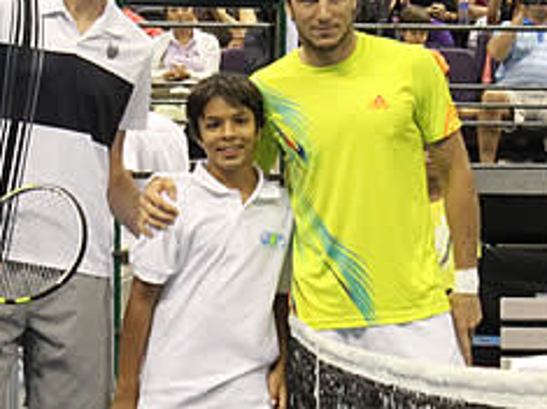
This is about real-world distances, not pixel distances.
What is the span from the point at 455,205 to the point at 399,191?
0.73ft

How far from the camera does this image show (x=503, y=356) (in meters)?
12.5

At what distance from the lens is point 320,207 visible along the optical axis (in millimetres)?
5902

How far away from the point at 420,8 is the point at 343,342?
1057 cm

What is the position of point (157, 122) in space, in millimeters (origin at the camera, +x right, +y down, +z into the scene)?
(-474, -337, 9100)

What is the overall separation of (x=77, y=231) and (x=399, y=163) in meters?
0.87

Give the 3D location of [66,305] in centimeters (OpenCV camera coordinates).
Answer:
(-55, 27, 588)

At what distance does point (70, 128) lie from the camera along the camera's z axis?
588 centimetres

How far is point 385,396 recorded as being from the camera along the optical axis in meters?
4.98

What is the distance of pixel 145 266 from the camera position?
5837 millimetres

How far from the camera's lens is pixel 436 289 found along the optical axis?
6.03 m

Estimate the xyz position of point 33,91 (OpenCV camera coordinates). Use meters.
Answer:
(-0.63, -0.30, 5.84)

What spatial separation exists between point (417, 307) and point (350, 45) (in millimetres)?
725

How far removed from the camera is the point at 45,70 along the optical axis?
5.85 metres

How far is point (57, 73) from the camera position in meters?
5.86

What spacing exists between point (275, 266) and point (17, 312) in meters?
0.70

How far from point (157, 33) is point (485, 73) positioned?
231cm

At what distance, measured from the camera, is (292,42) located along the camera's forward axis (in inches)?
452
